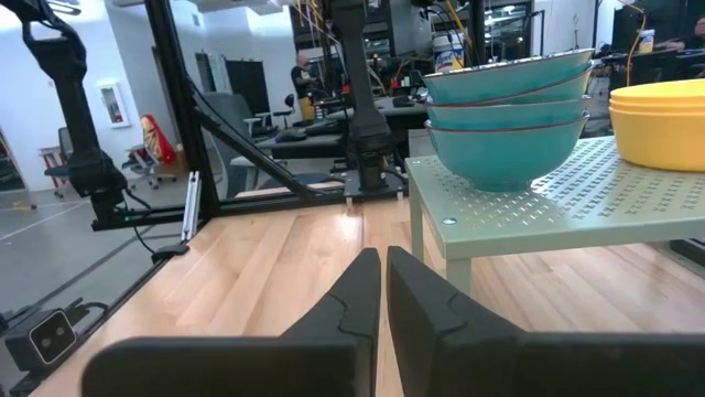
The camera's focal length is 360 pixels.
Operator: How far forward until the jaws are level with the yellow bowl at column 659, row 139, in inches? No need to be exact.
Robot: 7 in in the pointing direction.
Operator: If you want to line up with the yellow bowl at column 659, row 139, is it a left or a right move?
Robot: Looks like right.
